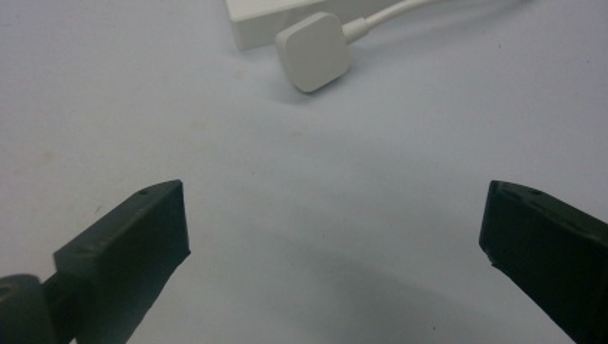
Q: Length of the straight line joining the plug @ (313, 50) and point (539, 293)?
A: Around 14.6 cm.
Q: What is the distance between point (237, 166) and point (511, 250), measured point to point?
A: ~13.3 cm
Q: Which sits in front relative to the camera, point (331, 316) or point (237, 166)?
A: Point (331, 316), it seems.
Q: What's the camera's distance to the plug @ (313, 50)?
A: 17.2 cm, roughly.
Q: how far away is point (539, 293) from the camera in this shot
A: The depth is 7.4 cm.
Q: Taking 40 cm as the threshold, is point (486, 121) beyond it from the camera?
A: no
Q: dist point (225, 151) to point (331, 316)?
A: My estimate is 10.4 cm.
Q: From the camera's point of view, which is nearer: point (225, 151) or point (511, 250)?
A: Point (511, 250) is nearer the lens.
